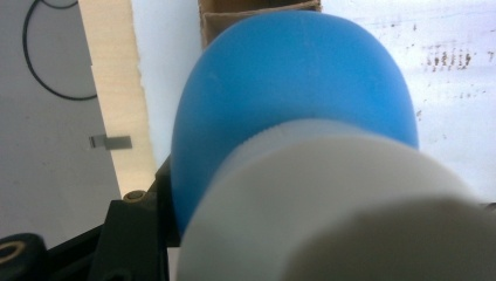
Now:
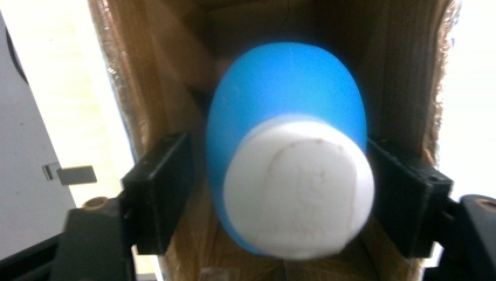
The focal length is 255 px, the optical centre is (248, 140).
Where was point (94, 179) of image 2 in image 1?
[130, 146]
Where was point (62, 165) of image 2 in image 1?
[107, 134]
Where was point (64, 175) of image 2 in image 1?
[109, 142]
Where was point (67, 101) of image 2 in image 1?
[119, 89]
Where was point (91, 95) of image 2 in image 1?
[137, 85]
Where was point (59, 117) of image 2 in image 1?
[111, 100]
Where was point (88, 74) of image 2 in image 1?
[137, 71]
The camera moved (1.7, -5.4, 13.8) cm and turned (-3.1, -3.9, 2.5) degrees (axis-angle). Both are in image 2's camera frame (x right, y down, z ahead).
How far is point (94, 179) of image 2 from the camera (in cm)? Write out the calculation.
Match in image 1: (130, 146)
Lens distortion: small
With the camera's turn undone = (130, 146) rotated by (3.1, 3.9, -2.5) degrees = (151, 137)
Disparity in x = 151 - 94 = 57 px
Pixels from centre = 151 - 248 = -97 px
Depth = (focal length × move right - pixels from centre × move ahead) / disparity = (255 × 1.7 - (-97) × 13.8) / 57 = (433.5 - (-1338.6)) / 57 = 1772.1 / 57 = 31.1 cm
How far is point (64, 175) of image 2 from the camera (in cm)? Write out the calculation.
Match in image 1: (109, 142)
Lens distortion: small
With the camera's turn undone = (109, 142) rotated by (3.1, 3.9, -2.5) degrees = (131, 134)
Disparity in x = 131 - 64 = 67 px
Pixels from centre = 131 - 248 = -117 px
Depth = (focal length × move right - pixels from centre × move ahead) / disparity = (255 × 1.7 - (-117) × 13.8) / 67 = (433.5 - (-1614.6)) / 67 = 2048.1 / 67 = 30.6 cm
